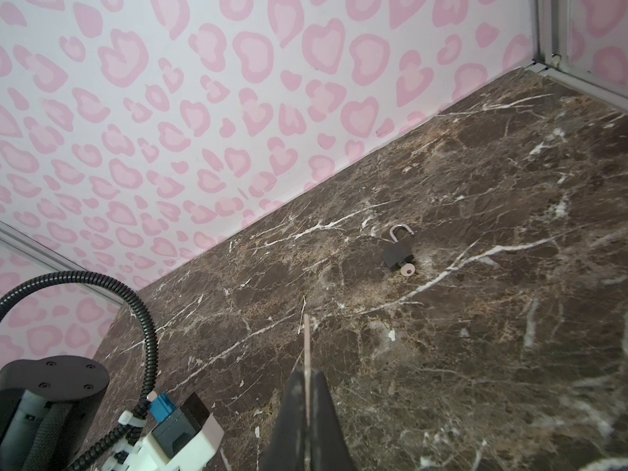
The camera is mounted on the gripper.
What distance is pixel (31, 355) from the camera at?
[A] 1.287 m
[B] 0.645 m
B

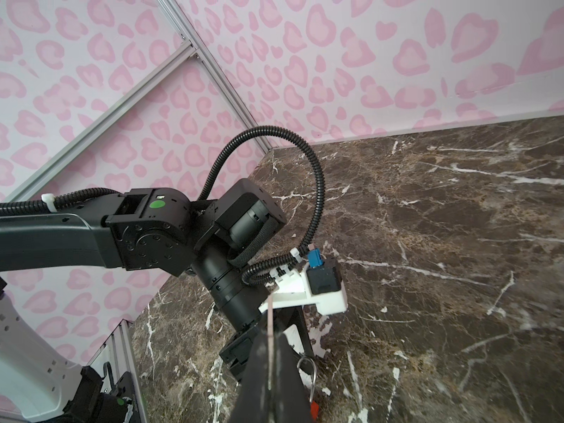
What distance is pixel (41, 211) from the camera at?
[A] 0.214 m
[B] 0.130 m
A

